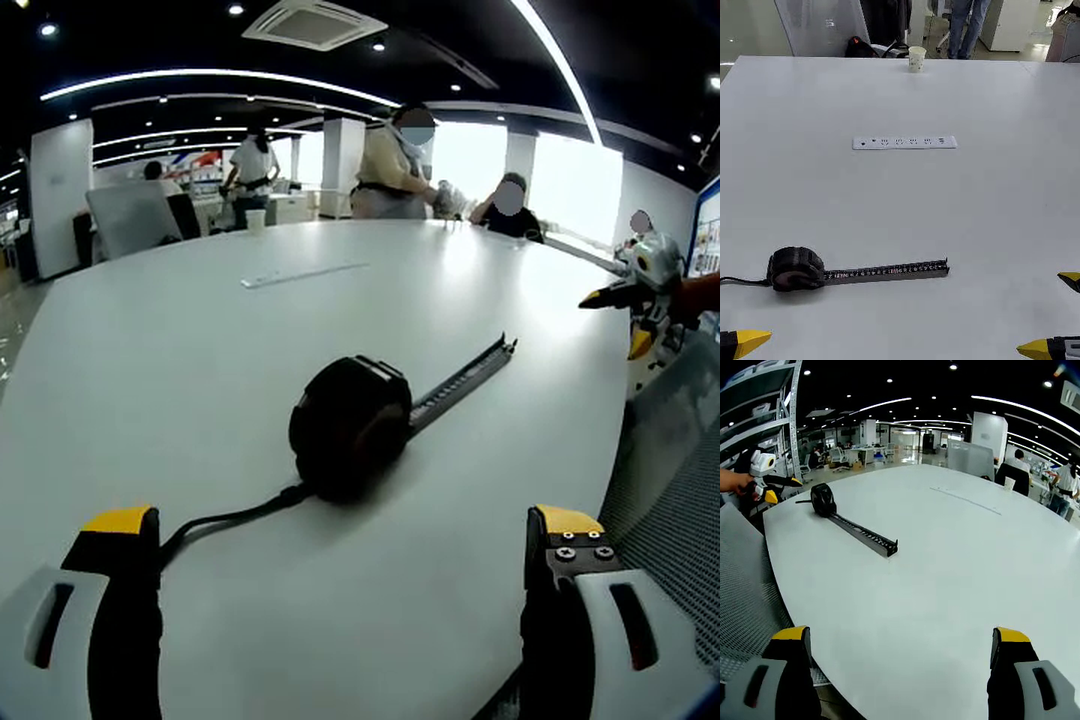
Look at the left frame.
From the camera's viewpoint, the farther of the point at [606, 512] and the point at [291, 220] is the point at [291, 220].
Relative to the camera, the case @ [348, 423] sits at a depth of 17.5 cm.
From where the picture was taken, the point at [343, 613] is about 13.8 cm away.
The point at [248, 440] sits 24.6 cm from the camera.
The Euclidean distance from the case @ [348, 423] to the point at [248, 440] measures 11.5 cm.
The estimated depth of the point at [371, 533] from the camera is 18.7 cm.
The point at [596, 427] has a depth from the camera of 28.9 cm.
